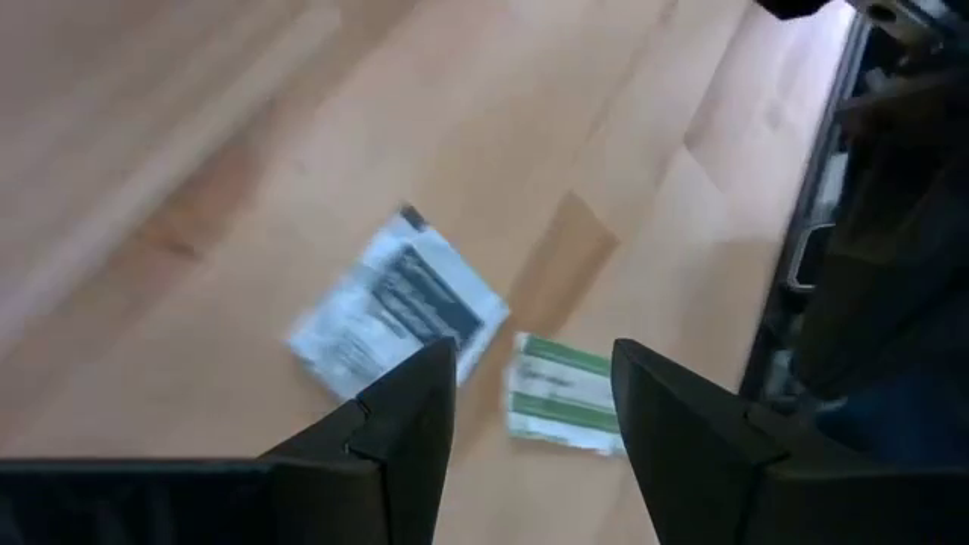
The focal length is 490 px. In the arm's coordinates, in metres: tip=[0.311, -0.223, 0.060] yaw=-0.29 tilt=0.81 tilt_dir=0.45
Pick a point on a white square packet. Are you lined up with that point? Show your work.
White square packet: at (397, 308)
Spot straight below the gripper: (420, 361)
Error right in the picture ≈ -0.009 m
Error up in the picture ≈ 0.015 m
Picture right, in the arm's axes = (cos(yaw), sin(yaw)) = (cos(-0.29), sin(-0.29)) = (0.958, -0.286)
Picture up, in the arm's axes = (-sin(yaw), cos(yaw)) = (0.286, 0.958)
Move = error right × picture right + error up × picture up = -0.009 × (0.958, -0.286) + 0.015 × (0.286, 0.958) = (-0.004, 0.017) m
Target = tip + move = (0.311, -0.223) + (-0.004, 0.017) = (0.307, -0.206) m
Distance to move = √((-0.004)² + 0.017²) = 0.017 m
Lined up (within 0.02 m)? 0.017 < 0.02, so yes
